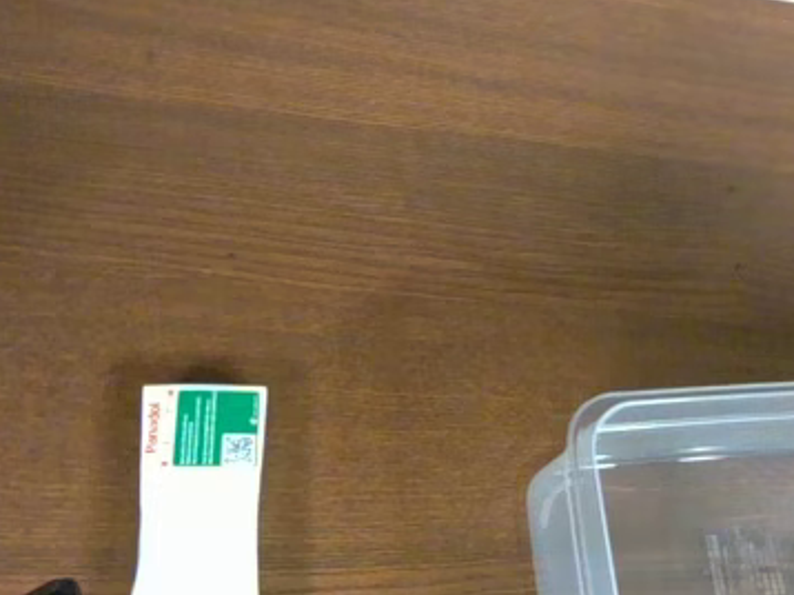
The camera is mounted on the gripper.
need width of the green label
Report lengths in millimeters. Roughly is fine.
Somewhere near 33 millimetres.
